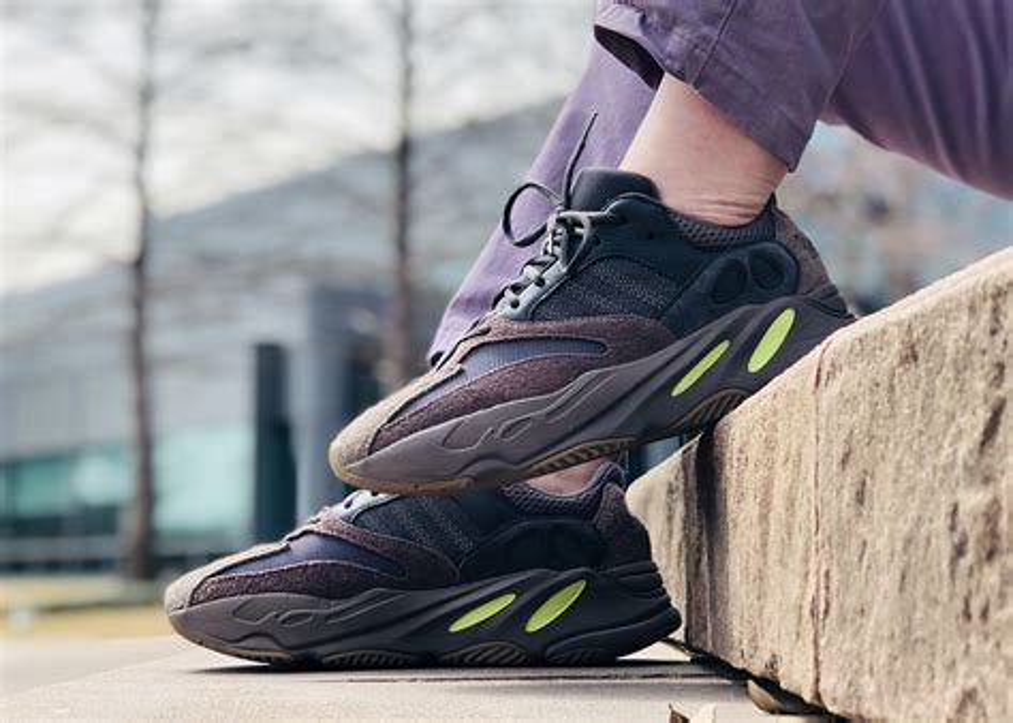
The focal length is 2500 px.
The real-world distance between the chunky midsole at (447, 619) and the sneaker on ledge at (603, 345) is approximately 0.7ft.
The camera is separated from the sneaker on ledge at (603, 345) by 4.6ft.
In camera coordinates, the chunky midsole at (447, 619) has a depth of 4.9ft.
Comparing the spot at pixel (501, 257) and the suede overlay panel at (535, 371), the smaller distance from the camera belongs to the suede overlay panel at (535, 371).
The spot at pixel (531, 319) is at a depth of 4.6ft.
